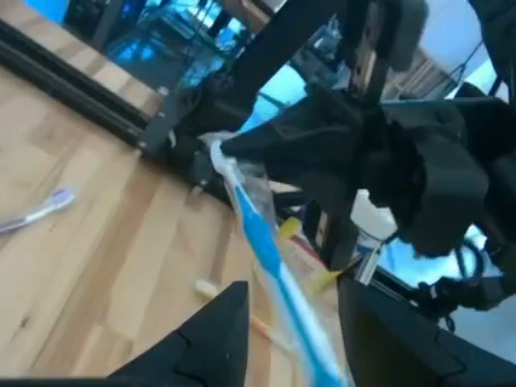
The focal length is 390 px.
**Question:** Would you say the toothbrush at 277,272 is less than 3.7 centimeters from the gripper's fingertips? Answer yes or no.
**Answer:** No

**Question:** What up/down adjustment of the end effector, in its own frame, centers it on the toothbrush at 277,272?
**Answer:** Down 2.5 centimeters

